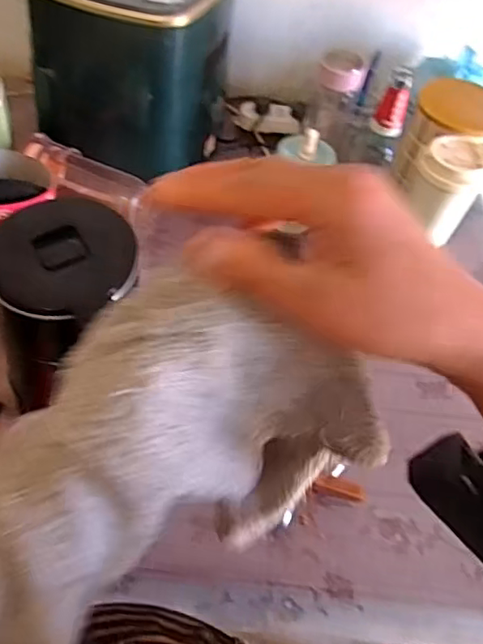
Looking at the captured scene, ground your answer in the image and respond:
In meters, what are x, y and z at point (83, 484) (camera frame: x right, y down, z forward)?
(-0.069, 0.070, 0.253)

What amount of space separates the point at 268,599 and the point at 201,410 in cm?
41.1

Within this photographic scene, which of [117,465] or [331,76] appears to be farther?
[331,76]

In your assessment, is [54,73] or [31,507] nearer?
[31,507]

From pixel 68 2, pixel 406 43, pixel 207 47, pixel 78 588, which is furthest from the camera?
pixel 406 43

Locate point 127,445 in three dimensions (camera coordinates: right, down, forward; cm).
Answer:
(-4.7, 5.1, 24.1)

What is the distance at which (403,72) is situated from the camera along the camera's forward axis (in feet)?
2.338

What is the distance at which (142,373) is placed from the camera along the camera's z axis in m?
0.246

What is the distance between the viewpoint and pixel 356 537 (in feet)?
2.141

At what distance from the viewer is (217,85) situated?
2.998ft

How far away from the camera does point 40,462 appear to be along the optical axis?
0.835ft

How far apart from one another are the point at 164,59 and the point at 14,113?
13.02 inches

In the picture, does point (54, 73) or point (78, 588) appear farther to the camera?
point (54, 73)

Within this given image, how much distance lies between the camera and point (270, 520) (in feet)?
1.484

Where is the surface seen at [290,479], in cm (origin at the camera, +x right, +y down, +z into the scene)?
(3.3, 11.0, 42.3)

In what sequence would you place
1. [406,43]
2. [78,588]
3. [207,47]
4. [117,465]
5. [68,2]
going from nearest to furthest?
[117,465], [78,588], [68,2], [207,47], [406,43]

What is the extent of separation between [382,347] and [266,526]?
262 mm

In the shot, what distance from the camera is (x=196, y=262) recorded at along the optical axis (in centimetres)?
24.8

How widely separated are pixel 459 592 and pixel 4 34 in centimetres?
107.6

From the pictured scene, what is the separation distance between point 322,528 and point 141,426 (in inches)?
17.92

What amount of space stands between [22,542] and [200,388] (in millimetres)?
102

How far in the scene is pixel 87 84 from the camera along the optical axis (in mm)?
860

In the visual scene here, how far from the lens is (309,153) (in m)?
0.809
